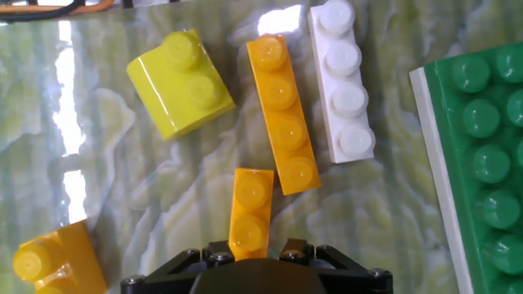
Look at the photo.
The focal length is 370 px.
Q1. If I tell someone standing where the camera is to look right of the square yellow brick at [173, 73] to find the yellow-orange bar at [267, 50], is that correct advice?
[A] no
[B] yes
A1. [B] yes

Q2. Where should a text box go to avoid covering the square yellow brick at [173, 73], right or left?
[A] right
[B] left
A2. [A] right

